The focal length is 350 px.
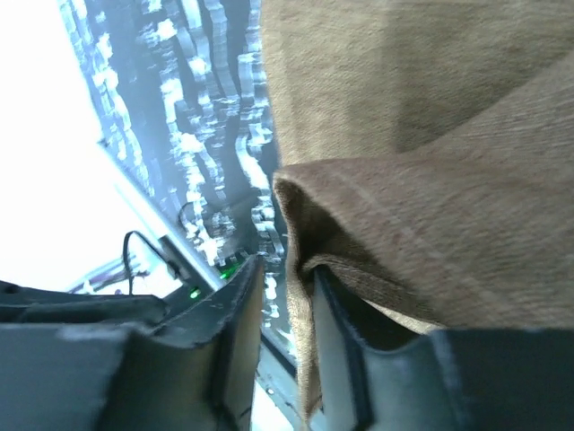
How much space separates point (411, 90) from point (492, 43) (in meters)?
0.027

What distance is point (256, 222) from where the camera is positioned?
0.246 metres

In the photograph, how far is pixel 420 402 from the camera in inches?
1.14

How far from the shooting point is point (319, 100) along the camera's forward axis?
144mm

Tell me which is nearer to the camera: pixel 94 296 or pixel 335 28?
pixel 335 28

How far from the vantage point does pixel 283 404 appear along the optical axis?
0.409 m

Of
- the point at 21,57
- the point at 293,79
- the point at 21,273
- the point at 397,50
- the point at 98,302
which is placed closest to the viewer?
the point at 397,50

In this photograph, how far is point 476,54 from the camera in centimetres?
9.4

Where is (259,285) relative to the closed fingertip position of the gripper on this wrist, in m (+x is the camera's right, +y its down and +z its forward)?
(-0.008, 0.001, -0.043)

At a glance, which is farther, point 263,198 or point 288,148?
point 263,198

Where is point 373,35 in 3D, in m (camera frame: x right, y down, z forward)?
(0.027, -0.060, 0.114)

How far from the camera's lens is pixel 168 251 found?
1.504 feet

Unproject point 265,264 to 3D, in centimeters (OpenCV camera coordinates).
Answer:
(-1.9, 3.4, 26.7)

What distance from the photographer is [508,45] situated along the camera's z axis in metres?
0.089

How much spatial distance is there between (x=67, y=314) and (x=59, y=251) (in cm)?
55.0

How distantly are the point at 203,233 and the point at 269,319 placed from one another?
0.347 feet

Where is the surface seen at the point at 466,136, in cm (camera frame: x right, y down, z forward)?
(5.3, -2.5, 10.5)

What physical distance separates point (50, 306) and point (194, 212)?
172 mm

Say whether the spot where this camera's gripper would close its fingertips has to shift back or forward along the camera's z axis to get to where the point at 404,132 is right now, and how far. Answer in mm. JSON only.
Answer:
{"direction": "back", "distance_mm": 28}

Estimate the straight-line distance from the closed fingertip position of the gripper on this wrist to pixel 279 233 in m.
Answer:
0.079

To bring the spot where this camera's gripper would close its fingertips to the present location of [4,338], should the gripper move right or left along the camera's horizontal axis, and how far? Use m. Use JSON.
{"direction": "left", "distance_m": 0.025}

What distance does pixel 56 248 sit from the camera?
2.043 ft

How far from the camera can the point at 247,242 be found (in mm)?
276

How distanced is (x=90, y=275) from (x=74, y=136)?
0.308m

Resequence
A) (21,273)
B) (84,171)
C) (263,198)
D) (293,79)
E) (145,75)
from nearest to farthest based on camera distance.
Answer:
(293,79)
(263,198)
(145,75)
(84,171)
(21,273)

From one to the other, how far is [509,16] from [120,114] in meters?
0.374

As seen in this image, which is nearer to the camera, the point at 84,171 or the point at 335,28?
the point at 335,28
